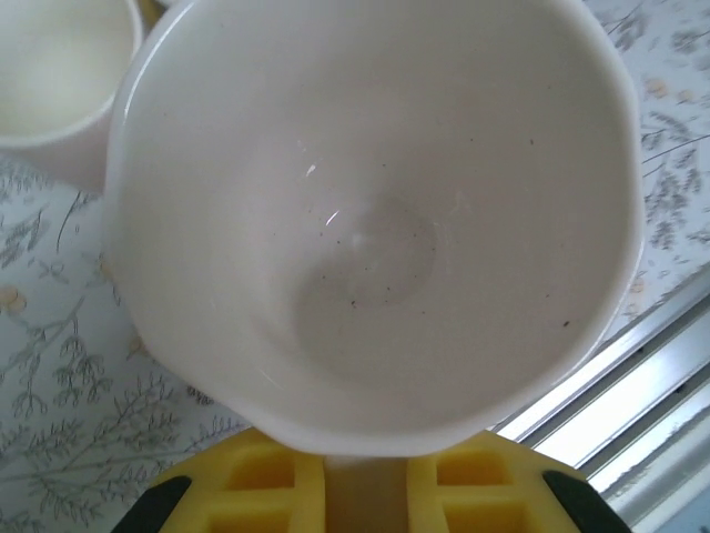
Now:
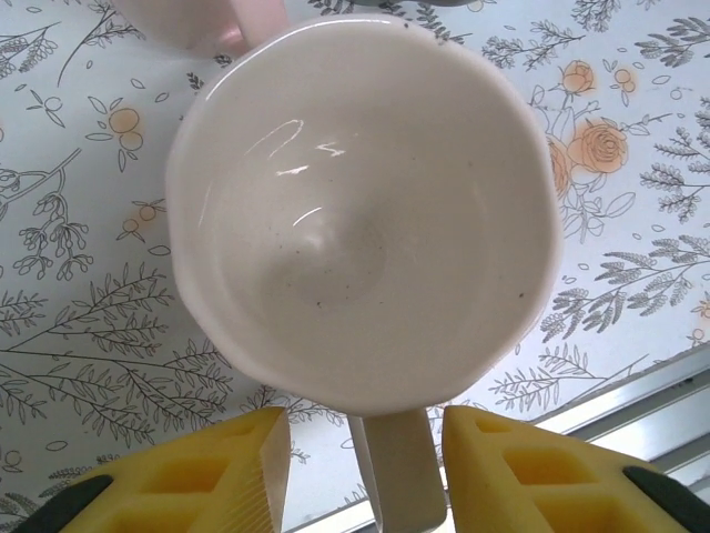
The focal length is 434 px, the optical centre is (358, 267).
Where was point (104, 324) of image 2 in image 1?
[132, 429]
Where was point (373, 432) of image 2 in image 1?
moved
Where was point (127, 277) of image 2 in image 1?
[140, 387]
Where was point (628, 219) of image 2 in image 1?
hidden
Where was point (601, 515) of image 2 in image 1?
on the gripper
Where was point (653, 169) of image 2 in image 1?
hidden
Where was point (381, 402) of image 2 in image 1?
moved
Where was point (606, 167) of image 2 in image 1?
hidden
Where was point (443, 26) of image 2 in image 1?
hidden
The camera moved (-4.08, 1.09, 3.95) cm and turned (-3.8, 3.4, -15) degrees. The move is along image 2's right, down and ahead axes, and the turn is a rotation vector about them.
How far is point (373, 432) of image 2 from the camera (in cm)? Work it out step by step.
Same point in image 1: it moved, so can't triangulate
Estimated depth ≈ 9.2 cm
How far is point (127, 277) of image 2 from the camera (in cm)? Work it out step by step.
Same point in image 1: (140, 387)
Lens distortion: small
Corrected for the turn = (140, 387) rotated by (3.8, -3.4, 15) degrees = (89, 296)
Disparity in x = 89 - 127 = -38 px
Pixels from centre = 89 - 358 = -269 px
Depth = (focal length * move right - pixels from centre * move ahead) / disparity = (434 * (-4.08) - (-269) * 3.95) / (-38) = (-1770.72 - (-1062.55)) / (-38) = -708.17 / (-38) = 18.6 cm
